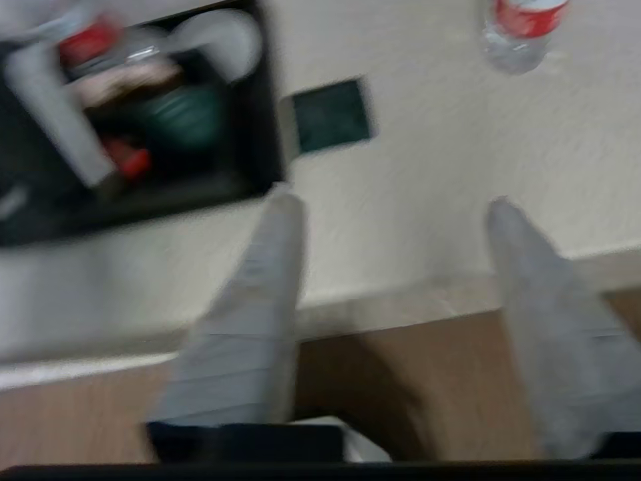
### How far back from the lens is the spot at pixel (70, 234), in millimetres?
Roughly 481 millimetres.

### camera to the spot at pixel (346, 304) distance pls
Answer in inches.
Roughly 16.0 inches.

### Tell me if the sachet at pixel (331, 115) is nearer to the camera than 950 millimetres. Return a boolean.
True

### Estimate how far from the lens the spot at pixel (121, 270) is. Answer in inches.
Roughly 18.1 inches.

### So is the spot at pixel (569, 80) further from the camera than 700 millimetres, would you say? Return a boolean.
False

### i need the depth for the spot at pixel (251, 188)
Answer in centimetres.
Roughly 43.3 centimetres.

